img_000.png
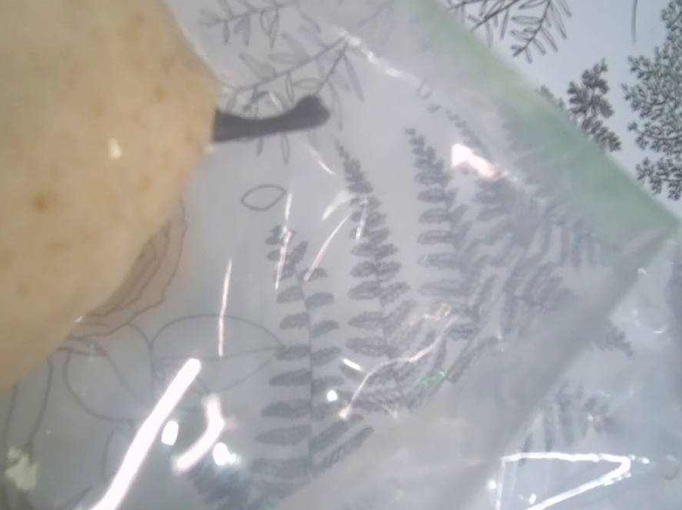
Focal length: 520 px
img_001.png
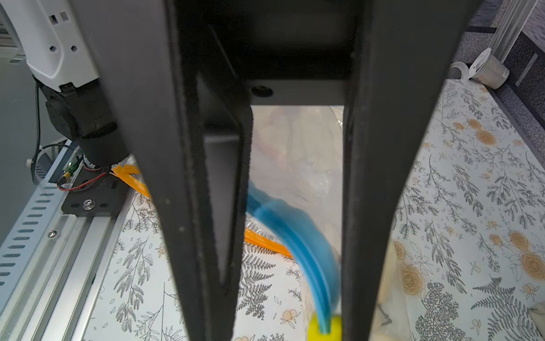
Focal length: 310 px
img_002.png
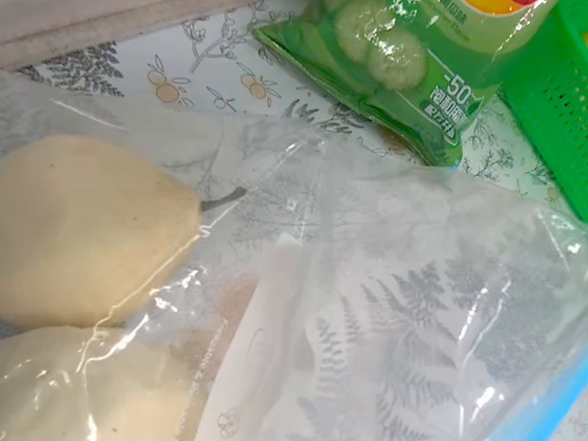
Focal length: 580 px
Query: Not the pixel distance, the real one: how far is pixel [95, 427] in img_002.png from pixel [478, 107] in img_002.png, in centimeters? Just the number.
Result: 28.7
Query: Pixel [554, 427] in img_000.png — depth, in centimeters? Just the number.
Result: 13.8
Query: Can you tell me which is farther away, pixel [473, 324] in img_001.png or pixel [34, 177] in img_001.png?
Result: pixel [34, 177] in img_001.png
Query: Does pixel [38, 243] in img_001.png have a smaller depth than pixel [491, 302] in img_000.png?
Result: nope
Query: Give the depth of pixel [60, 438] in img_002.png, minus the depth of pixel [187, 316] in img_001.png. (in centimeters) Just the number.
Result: 14.0
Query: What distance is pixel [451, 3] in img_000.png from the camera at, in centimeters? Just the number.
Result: 13.1
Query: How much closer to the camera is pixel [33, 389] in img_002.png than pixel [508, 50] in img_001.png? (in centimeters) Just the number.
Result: 43.0
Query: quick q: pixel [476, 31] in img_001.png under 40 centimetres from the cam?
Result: nope
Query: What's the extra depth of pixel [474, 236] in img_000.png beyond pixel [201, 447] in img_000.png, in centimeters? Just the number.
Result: 3.6
